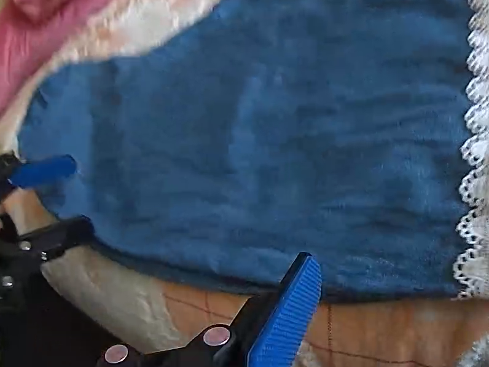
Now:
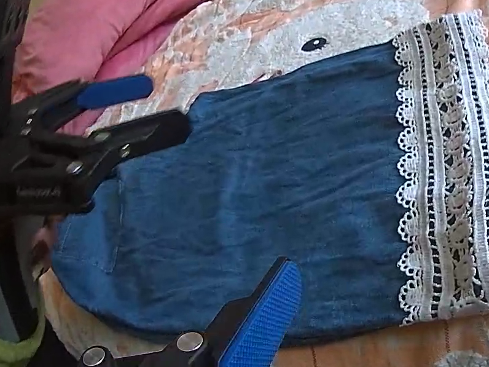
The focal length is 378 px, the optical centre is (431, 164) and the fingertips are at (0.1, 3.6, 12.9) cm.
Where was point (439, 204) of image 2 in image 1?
out of view
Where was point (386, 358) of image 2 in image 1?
[418, 330]
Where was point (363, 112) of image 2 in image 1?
[426, 49]
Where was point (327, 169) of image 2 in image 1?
[376, 103]
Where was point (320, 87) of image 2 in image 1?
[374, 11]
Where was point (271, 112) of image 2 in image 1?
[310, 27]
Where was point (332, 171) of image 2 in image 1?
[381, 106]
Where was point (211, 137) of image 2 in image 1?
[232, 43]
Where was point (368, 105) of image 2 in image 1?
[432, 43]
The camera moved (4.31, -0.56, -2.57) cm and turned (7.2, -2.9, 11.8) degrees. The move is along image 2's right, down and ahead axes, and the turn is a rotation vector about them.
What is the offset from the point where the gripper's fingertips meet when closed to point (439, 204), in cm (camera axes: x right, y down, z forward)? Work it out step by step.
In image 1: out of view, so can't triangulate
Estimated depth: about 19.1 cm
Right of the camera = (x - centre x) * depth / focal length = (439 - 431) * 19.1 / 378 = 0.4 cm
Down from the camera = (y - centre y) * depth / focal length = (204 - 164) * 19.1 / 378 = 2.0 cm
Offset = (right, down, depth) - fingertips = (0.4, 2.0, 19.1) - (0.1, 3.6, 12.9) = (0.3, -1.6, 6.2) cm
Would the fingertips close on that exact spot? no
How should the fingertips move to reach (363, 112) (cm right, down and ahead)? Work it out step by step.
In image 1: (426, 49)
Lens distortion: small
Without the rotation = (426, 49) rotated by (-7.2, 2.9, -11.8) degrees = (427, 100)
Disparity in x = 427 - 363 = 64 px
Pixels from centre = 427 - 431 = -4 px
Depth = (focal length * move right - pixels from centre * move ahead) / disparity = (378 * 4.31 - (-4) * (-2.57)) / 64 = (1629.18 - 10.28) / 64 = 1618.9 / 64 = 25.3 cm
Right of the camera = (x - centre x) * depth / focal length = (363 - 431) * 25.3 / 378 = -4.6 cm
Down from the camera = (y - centre y) * depth / focal length = (112 - 164) * 25.3 / 378 = -3.5 cm
Offset = (right, down, depth) - fingertips = (-4.6, -3.5, 25.3) - (0.1, 3.6, 12.9) = (-4.7, -7.1, 12.4) cm
Would the fingertips close on that exact spot? no
